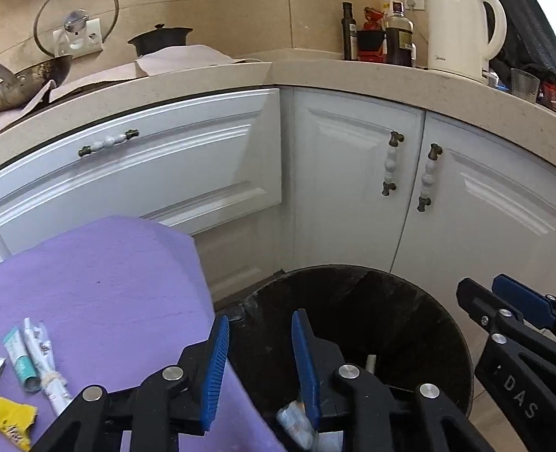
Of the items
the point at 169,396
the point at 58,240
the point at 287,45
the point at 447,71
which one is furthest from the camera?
the point at 287,45

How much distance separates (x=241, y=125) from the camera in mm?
571

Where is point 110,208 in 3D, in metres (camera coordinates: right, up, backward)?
(-0.333, 0.042, -0.468)

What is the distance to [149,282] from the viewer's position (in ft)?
0.676

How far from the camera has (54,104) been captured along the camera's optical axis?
0.366 meters

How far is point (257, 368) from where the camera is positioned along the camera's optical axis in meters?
0.294

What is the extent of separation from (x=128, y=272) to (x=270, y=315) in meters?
0.173

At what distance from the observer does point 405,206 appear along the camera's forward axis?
0.457 meters

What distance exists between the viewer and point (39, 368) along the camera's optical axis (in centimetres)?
11.1

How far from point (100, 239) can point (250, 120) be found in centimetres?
42.7

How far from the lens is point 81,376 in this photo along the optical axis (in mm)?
126

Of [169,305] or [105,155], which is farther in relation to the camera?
[105,155]

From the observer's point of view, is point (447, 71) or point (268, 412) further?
point (447, 71)

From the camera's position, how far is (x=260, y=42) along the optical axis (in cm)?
75.7

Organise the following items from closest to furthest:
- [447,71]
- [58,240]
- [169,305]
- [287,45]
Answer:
[169,305], [58,240], [447,71], [287,45]

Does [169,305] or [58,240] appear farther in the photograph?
[58,240]

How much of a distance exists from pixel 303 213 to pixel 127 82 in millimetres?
537

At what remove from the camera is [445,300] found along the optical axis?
1.398 ft

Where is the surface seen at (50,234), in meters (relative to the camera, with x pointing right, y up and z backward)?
(-0.449, -0.003, -0.398)

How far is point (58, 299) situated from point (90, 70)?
98.1cm

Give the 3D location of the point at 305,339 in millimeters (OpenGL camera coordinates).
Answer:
(11, -42, -94)

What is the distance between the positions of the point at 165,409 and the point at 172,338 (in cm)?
11.6

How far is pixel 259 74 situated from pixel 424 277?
56.3cm
